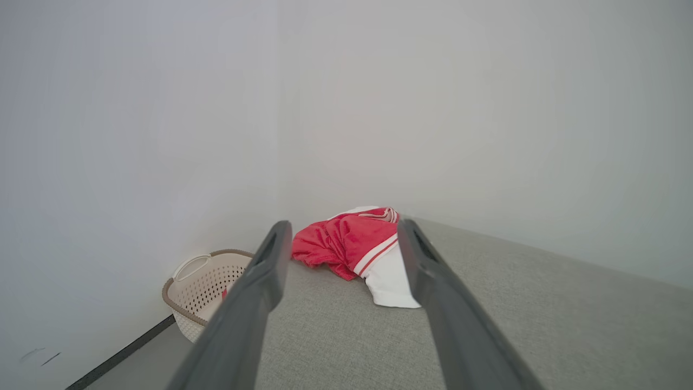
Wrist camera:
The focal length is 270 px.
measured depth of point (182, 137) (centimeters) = 61
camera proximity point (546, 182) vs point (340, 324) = point (340, 324)
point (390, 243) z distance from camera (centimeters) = 37
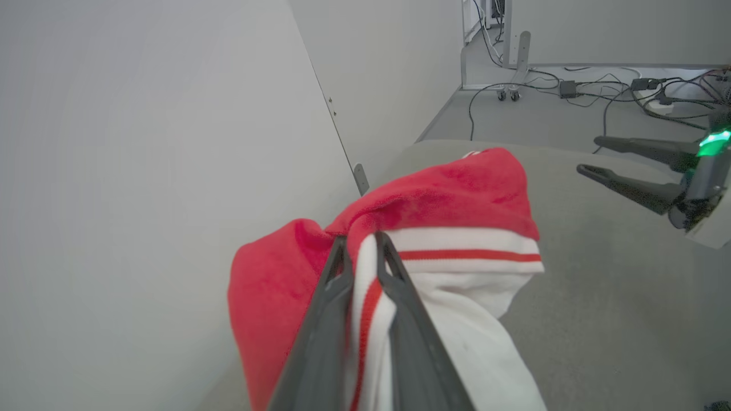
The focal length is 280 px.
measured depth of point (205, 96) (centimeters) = 40
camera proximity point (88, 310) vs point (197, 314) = point (88, 310)
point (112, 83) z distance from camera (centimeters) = 32
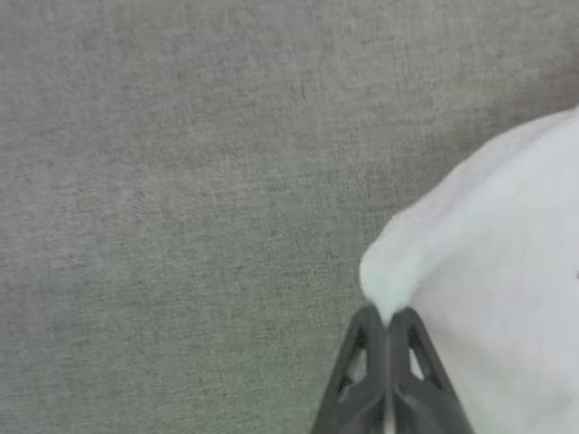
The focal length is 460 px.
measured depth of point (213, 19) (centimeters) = 15
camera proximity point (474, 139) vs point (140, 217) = point (474, 139)
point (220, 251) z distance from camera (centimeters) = 14
